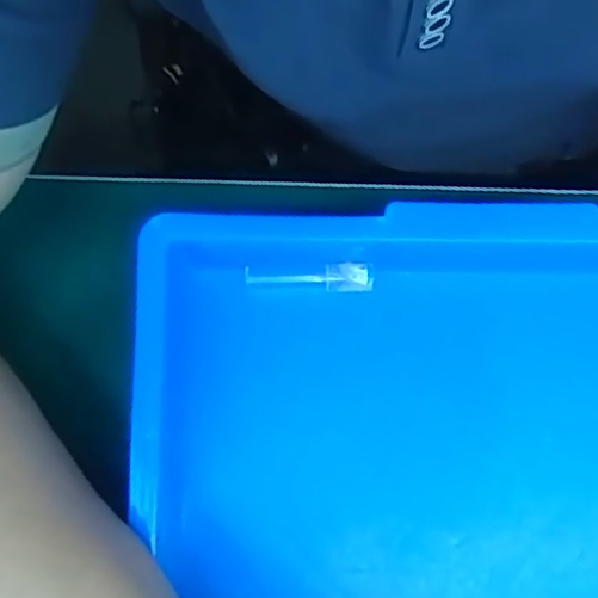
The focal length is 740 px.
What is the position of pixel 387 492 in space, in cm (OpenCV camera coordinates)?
(3.9, 8.5, 32.6)

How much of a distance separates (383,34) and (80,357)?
0.20 metres

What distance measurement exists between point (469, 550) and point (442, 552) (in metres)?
0.01

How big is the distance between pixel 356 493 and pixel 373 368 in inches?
2.18

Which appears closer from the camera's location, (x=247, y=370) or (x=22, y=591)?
(x=22, y=591)

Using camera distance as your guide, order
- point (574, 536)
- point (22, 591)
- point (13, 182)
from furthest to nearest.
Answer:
point (574, 536) > point (13, 182) > point (22, 591)

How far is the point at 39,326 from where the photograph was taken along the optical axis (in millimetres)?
339

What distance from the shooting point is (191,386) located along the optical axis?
30.4cm

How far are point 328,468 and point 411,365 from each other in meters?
0.06

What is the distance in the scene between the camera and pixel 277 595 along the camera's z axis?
313 millimetres

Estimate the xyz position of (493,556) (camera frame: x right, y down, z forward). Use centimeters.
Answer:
(8.4, 11.1, 32.0)

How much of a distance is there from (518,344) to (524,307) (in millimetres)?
17

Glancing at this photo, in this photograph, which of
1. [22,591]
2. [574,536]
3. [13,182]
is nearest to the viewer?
[22,591]

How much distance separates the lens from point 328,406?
0.33 metres

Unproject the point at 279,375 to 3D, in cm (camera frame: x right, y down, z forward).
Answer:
(-0.8, 3.3, 32.4)

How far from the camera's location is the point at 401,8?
28.7cm

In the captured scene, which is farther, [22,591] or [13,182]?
[13,182]

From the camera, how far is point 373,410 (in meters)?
0.33

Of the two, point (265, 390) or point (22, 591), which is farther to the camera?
point (265, 390)

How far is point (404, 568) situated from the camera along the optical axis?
1.048 feet

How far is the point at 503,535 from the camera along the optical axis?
322 millimetres

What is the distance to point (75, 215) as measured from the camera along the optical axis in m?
0.33

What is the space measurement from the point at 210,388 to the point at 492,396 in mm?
128
